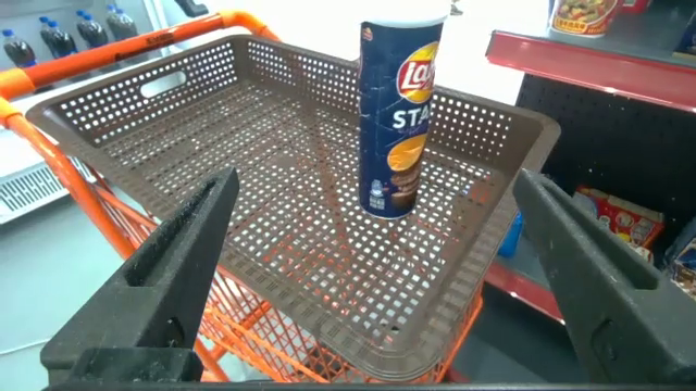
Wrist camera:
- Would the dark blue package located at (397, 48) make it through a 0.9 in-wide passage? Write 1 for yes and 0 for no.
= 0
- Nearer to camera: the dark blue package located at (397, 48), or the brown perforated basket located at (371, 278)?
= dark blue package
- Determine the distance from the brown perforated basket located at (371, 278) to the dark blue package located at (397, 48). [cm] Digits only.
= 19.3
